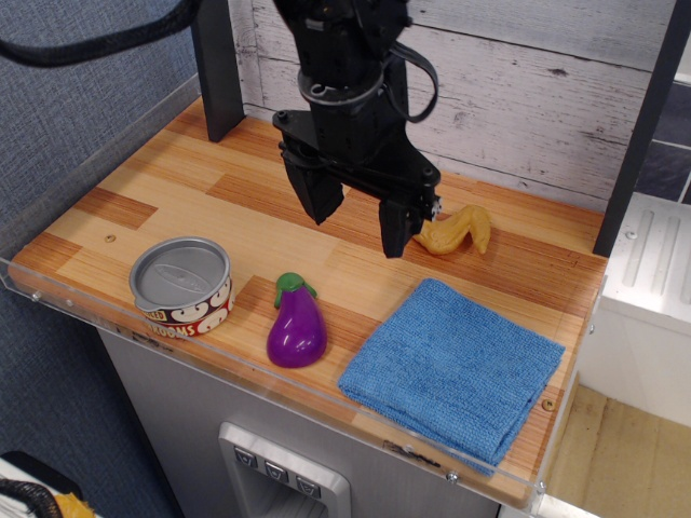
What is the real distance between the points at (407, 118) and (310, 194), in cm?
7.1
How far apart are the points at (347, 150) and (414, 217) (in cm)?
5.1
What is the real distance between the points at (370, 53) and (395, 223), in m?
0.09
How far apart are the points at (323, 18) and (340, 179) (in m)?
0.11
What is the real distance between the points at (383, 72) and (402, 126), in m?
0.04
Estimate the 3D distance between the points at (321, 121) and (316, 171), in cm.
5.2
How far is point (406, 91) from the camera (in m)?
0.33
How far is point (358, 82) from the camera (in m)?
0.29
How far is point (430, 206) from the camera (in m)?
0.33
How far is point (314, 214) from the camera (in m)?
0.39
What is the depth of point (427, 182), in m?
0.32
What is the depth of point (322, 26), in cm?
27.2
